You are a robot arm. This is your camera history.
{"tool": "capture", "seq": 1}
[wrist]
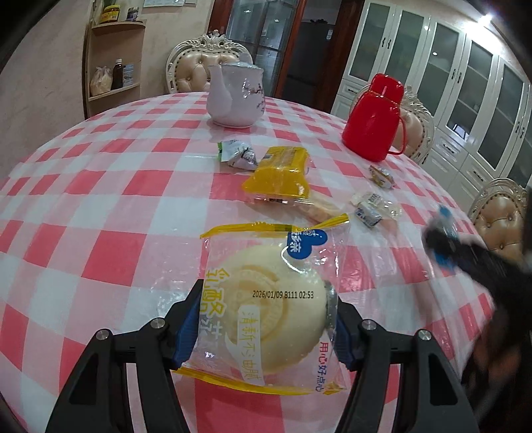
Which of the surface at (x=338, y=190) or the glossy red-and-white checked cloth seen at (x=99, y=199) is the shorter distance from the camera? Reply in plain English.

Looks like the glossy red-and-white checked cloth seen at (x=99, y=199).

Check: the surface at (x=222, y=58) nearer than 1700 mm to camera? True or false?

True

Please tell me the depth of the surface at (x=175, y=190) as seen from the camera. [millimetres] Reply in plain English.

Somewhere near 218 mm.

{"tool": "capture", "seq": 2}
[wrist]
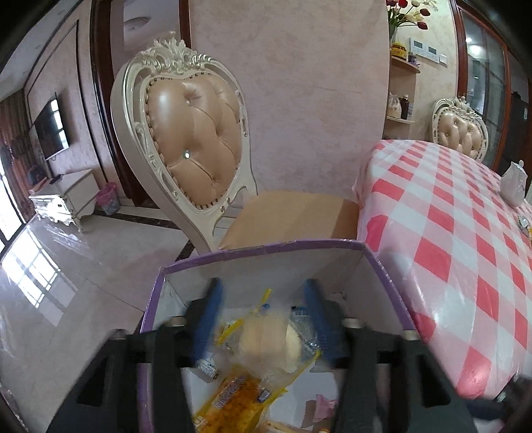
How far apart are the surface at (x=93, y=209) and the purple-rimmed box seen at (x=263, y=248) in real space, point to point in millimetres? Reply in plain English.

Roughly 2083 mm in a straight line.

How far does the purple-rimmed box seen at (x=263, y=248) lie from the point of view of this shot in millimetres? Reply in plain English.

215 mm from the camera.

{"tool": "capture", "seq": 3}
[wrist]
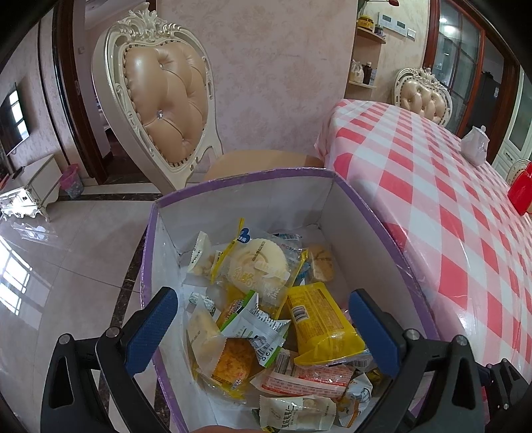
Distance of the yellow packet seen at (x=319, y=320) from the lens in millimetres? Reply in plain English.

Depth: 179 mm.

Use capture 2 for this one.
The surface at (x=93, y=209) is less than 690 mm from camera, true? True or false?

False

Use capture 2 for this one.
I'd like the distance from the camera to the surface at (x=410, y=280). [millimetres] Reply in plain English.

I'd estimate 167 mm.

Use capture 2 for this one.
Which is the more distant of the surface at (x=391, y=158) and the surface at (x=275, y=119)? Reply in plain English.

The surface at (x=275, y=119) is more distant.

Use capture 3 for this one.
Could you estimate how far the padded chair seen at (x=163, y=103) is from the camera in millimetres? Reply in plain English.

Its depth is about 354 mm.

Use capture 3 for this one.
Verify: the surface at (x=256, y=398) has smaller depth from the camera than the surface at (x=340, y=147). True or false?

True

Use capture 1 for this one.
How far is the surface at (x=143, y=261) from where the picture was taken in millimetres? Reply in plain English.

I'd estimate 149 mm.

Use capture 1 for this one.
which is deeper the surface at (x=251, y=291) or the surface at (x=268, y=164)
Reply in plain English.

The surface at (x=268, y=164) is deeper.

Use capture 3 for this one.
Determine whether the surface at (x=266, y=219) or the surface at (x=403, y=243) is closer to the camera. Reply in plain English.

It looks like the surface at (x=403, y=243) is nearer.

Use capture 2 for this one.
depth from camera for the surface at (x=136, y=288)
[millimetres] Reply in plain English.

Depth: 993 mm.

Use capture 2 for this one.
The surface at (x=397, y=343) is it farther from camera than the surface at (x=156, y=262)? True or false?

False

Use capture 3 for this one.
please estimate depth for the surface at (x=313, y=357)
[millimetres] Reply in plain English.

Maybe 150 mm.

